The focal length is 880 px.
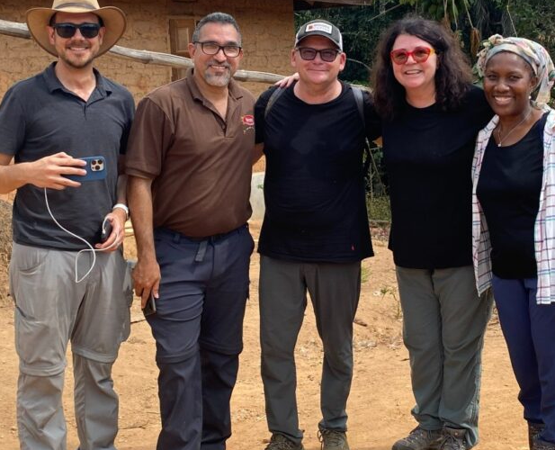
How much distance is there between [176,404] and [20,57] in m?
5.89

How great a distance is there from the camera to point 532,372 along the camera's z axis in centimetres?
341

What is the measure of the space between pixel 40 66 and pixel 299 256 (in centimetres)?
574

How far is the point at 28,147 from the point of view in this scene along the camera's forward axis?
3307mm

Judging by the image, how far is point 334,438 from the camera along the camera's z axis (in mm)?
3941

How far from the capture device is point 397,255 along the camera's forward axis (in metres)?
3.72

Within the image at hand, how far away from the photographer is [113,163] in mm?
3406

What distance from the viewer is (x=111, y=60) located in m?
9.30

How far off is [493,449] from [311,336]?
2823 mm

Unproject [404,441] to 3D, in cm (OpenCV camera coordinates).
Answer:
(57, 97, 396)

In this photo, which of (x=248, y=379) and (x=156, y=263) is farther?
(x=248, y=379)

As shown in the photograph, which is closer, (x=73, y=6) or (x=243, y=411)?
(x=73, y=6)

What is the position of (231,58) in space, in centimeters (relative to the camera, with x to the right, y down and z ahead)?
(-18, -65, 345)

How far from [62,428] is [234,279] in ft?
2.89

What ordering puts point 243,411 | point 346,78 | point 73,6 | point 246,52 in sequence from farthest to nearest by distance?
point 346,78
point 246,52
point 243,411
point 73,6

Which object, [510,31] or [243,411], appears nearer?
[243,411]

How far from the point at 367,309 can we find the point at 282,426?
3.38 meters

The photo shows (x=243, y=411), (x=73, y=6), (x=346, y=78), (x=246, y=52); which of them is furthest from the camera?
(x=346, y=78)

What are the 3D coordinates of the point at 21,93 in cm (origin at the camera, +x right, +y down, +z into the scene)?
(-95, -49, 327)

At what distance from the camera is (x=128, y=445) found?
4.50 metres

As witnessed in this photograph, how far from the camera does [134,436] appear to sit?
4706mm

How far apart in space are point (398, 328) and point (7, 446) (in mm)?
3364

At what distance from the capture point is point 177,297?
11.4 ft
